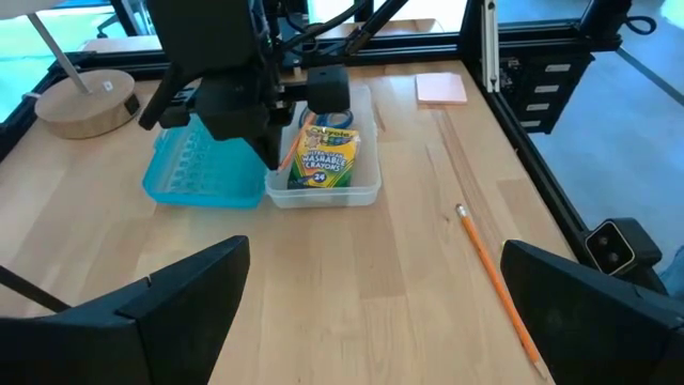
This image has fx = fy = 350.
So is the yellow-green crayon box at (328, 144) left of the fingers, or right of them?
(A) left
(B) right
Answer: (A)
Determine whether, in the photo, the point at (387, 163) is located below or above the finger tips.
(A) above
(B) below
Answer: (A)
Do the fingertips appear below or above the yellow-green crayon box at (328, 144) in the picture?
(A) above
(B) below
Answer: (B)
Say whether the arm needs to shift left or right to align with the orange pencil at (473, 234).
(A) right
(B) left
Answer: (A)
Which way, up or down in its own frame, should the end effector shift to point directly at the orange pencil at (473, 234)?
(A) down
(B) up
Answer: (A)
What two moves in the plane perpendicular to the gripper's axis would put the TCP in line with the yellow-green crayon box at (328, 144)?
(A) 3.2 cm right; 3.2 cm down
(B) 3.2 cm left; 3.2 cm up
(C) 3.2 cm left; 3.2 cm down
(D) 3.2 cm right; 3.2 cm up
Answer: (C)
